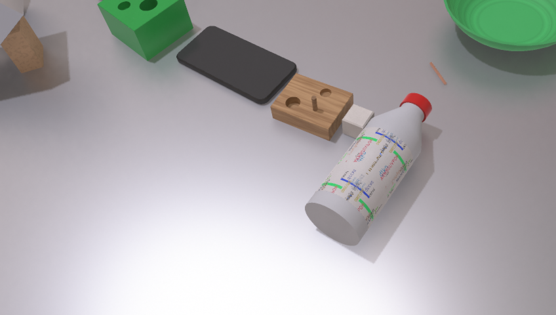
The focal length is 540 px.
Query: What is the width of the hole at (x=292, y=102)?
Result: Roughly 1.7cm
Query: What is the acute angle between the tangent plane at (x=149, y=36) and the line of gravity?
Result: Roughly 0°
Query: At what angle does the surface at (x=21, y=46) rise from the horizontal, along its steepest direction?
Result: Roughly 90°
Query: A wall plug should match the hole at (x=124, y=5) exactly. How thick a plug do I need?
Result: Roughly 1.7cm
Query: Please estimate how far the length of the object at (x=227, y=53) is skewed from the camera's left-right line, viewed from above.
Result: Roughly 38°
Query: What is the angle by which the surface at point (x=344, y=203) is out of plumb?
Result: Roughly 74°
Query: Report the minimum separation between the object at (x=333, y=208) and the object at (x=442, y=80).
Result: Roughly 6.3cm
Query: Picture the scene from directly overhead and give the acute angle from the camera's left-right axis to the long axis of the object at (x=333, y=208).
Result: Roughly 54°
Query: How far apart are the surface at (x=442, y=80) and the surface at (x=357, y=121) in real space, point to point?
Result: Roughly 12.3cm
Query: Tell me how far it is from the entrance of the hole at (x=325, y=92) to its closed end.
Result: Roughly 0.5cm
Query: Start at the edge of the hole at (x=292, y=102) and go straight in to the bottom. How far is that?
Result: Roughly 1.1cm
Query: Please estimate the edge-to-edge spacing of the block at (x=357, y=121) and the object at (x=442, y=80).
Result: Roughly 9.7cm
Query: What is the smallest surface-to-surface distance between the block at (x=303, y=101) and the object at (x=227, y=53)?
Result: Roughly 1.3cm
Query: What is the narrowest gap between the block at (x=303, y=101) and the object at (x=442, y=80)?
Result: Roughly 10.3cm
